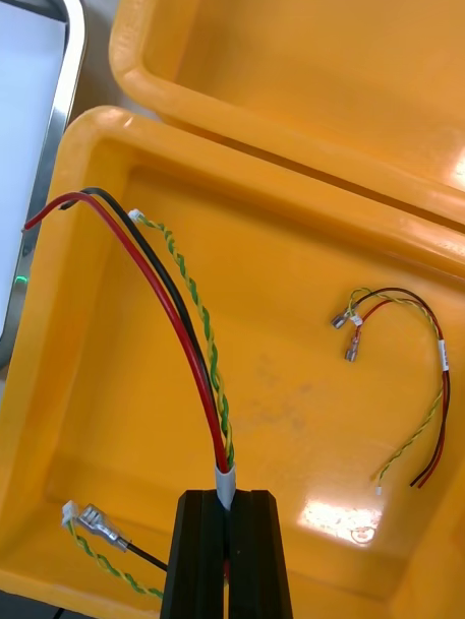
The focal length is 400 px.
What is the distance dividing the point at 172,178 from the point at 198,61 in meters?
0.072

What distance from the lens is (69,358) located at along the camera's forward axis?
28.0 centimetres

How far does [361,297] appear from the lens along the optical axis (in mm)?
277

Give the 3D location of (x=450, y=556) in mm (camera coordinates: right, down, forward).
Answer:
(160, 182, 294)

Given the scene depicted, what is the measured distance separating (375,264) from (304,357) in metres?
0.081

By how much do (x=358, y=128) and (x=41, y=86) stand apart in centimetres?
20.2

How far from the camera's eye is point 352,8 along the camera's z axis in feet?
0.785

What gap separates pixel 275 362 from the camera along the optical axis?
0.289 m

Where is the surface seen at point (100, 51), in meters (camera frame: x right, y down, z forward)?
(-0.083, -0.161, 0.246)

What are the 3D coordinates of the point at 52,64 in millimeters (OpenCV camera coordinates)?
(-111, -152, 244)

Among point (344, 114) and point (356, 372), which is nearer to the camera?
point (344, 114)

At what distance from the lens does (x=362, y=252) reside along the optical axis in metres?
0.271

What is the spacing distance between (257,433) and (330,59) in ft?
0.844

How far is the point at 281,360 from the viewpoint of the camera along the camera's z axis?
0.288m

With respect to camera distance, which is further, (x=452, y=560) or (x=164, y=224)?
(x=452, y=560)

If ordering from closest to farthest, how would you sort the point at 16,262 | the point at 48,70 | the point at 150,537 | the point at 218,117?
the point at 218,117 → the point at 48,70 → the point at 16,262 → the point at 150,537

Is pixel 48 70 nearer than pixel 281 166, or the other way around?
pixel 281 166

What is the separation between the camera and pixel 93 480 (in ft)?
1.024

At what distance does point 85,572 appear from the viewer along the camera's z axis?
27.2 centimetres

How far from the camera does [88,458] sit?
1.010 ft

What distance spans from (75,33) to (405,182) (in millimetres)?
195

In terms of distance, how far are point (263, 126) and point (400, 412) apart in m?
0.223

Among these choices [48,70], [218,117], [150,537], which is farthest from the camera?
[150,537]
